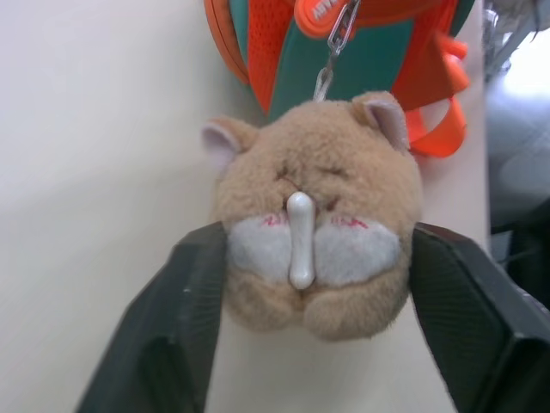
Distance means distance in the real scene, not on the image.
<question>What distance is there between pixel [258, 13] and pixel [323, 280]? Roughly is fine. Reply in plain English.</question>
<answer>Going straight from pixel [258, 13] to pixel [323, 280] covers 109mm.</answer>
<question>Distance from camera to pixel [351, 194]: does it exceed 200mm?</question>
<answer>No.</answer>
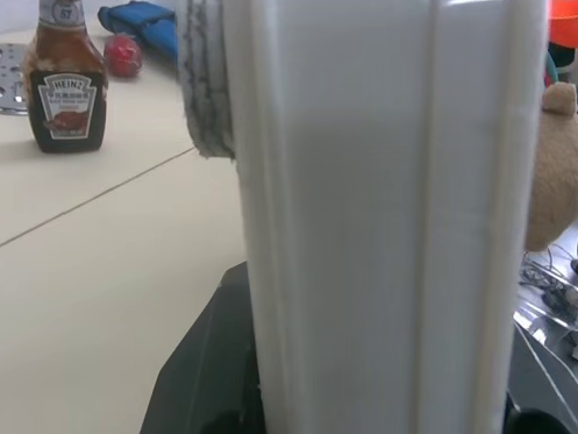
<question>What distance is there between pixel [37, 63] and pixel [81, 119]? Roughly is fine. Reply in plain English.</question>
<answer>Going straight from pixel [37, 63] to pixel [81, 119] covers 62mm.</answer>
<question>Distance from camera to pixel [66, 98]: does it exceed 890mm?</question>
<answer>No.</answer>
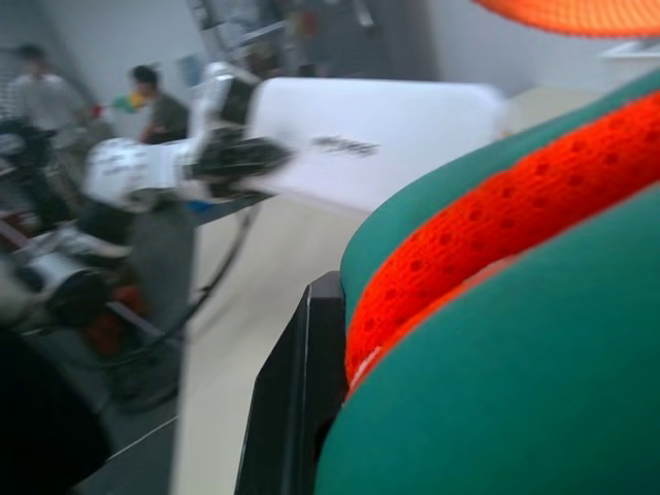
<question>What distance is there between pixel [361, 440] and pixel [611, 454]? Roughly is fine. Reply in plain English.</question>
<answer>Going straight from pixel [361, 440] to pixel [611, 454] covers 29mm.</answer>
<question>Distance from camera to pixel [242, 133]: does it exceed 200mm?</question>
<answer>Yes.</answer>
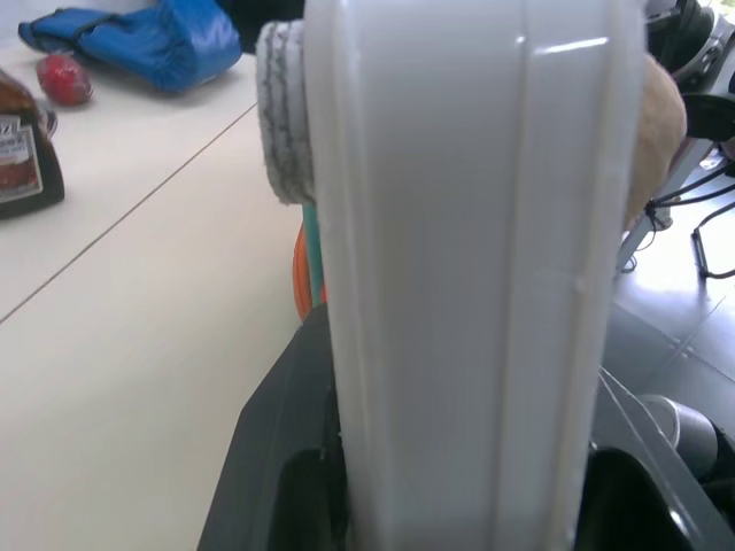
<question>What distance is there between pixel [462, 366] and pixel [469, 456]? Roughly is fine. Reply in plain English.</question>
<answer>Going straight from pixel [462, 366] to pixel [469, 456] covers 12mm.</answer>
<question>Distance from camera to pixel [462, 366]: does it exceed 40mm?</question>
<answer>Yes.</answer>
